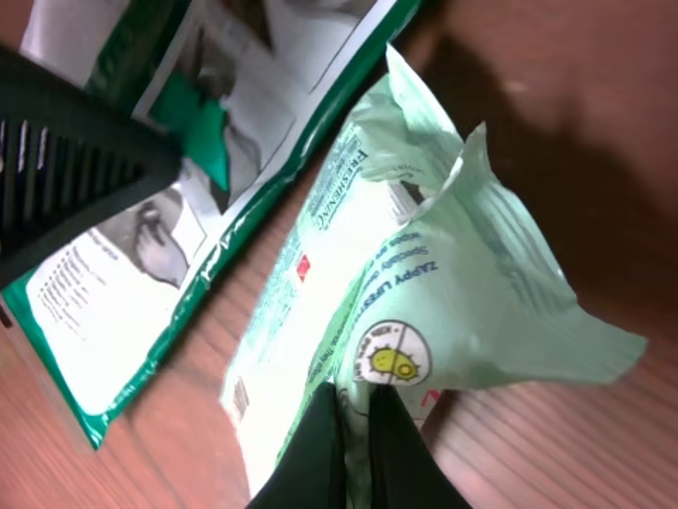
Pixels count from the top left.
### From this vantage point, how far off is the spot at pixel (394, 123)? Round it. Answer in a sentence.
The range from the camera to the spot at pixel (394, 123) is 10 centimetres.

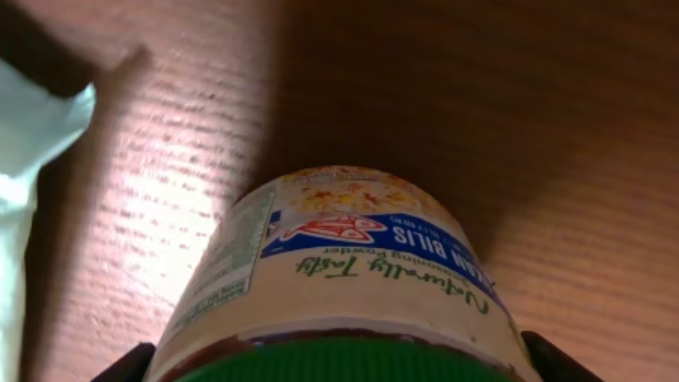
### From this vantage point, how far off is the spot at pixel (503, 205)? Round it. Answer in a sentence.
The range from the camera to the spot at pixel (503, 205) is 12 centimetres.

